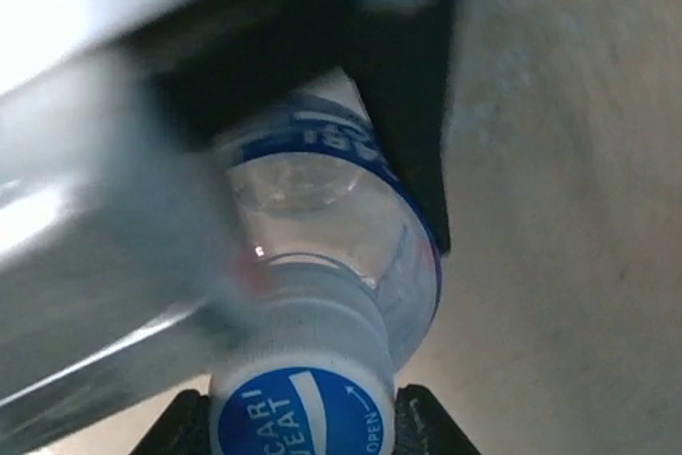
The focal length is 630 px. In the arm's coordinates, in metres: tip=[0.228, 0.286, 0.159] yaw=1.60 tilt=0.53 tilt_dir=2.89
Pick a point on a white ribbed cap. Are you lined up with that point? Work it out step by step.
White ribbed cap: at (303, 406)
Where the gripper would land: (304, 420)
Error right in the image: about -0.001 m
Error up in the image: about 0.004 m
Image right, in the arm's axes = (cos(yaw), sin(yaw)) = (cos(1.60), sin(1.60)) = (-0.029, 1.000)
Image up, in the arm's axes = (-sin(yaw), cos(yaw)) = (-1.000, -0.029)
Move = error right * image right + error up * image up = -0.001 * (-0.029, 1.000) + 0.004 * (-1.000, -0.029) = (-0.004, -0.001) m
New position = tip + move = (0.228, 0.286) + (-0.004, -0.001) = (0.224, 0.285) m
Length of the move = sqrt((-0.004)^2 + (-0.001)^2) = 0.004 m
Lined up (within 0.02 m)? 0.004 < 0.02, so yes
